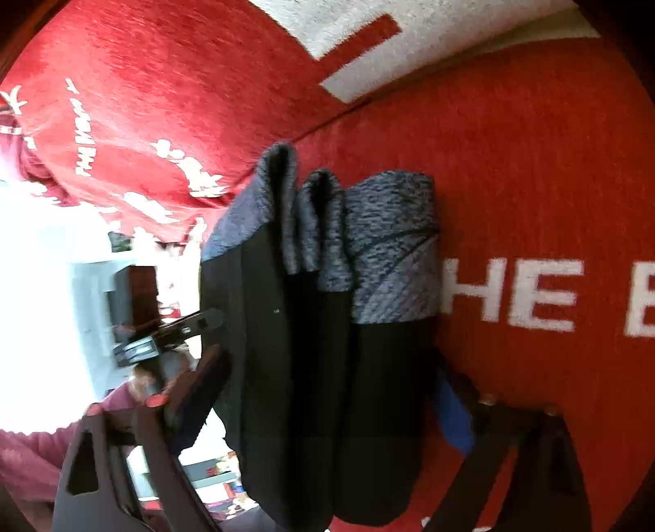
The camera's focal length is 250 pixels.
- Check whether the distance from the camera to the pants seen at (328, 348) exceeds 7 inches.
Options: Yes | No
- No
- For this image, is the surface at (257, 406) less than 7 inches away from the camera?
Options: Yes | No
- Yes
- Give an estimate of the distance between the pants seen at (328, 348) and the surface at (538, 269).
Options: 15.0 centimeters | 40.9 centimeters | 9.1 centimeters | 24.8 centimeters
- 9.1 centimeters
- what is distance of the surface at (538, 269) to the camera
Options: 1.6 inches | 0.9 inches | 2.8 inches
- 2.8 inches
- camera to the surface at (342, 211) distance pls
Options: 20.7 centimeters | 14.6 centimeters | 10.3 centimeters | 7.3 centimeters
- 10.3 centimeters
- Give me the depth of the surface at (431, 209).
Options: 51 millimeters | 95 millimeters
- 95 millimeters
